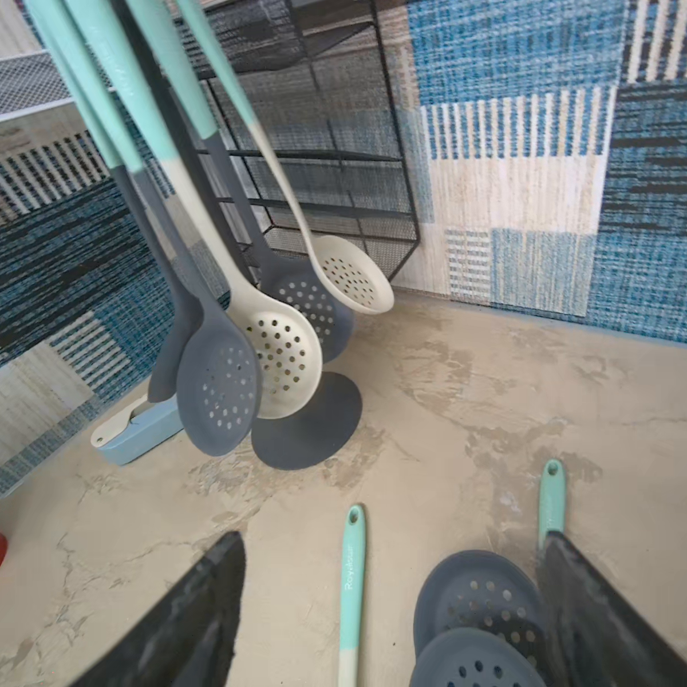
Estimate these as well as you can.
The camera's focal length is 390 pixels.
claw tip to the teal handle seen at [553, 480] distance (mm) ... 303
